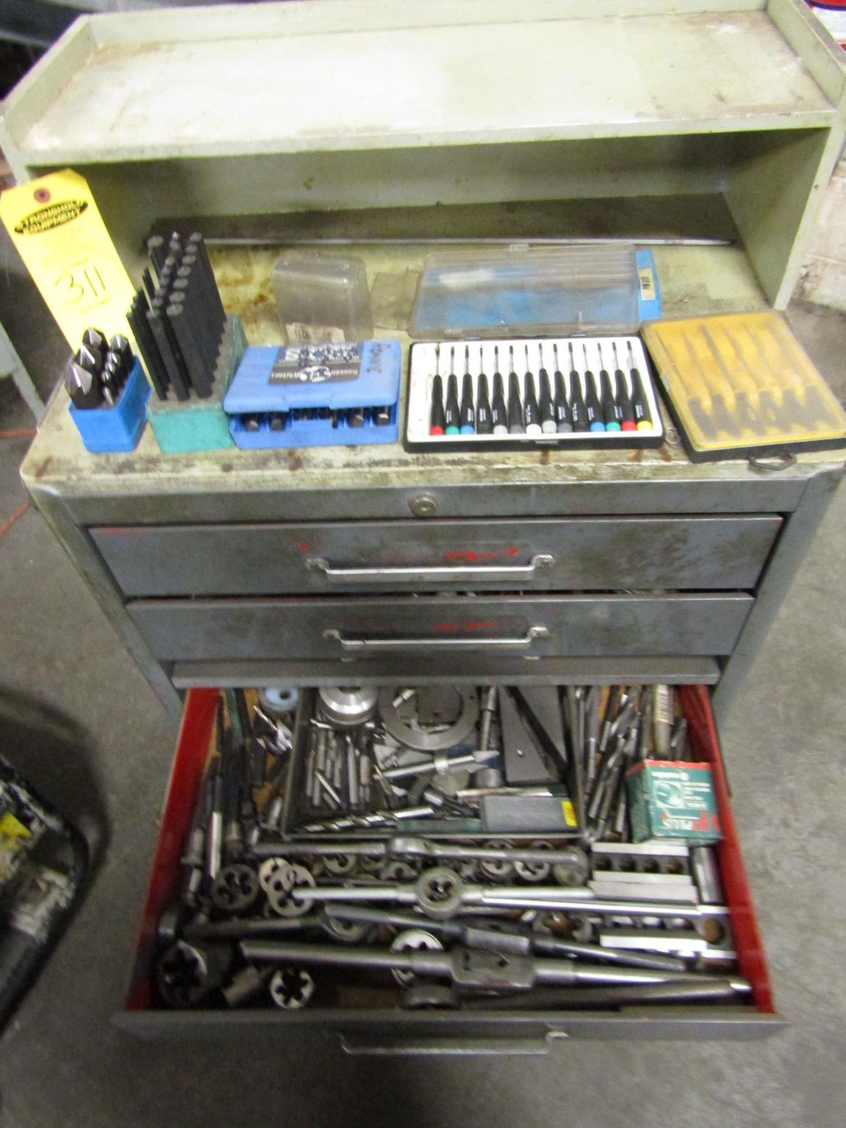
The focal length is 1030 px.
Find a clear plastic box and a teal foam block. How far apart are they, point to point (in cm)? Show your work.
Clear plastic box: at (527, 291), depth ≈ 98.7 cm
Teal foam block: at (197, 410), depth ≈ 85.1 cm
Difference in the image plane ≈ 31.8 cm
Depth difference = 98.7 - 85.1 = 13.6 cm
Distance = sqrt(difference in the image plane^2 + depth difference^2) = sqrt(31.8^2 + 13.6^2) = 34.6 cm
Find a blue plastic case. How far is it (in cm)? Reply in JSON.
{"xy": [316, 393], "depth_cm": 85.7}
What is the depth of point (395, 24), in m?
0.975
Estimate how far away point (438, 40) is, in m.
0.950
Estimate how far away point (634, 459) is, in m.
0.847
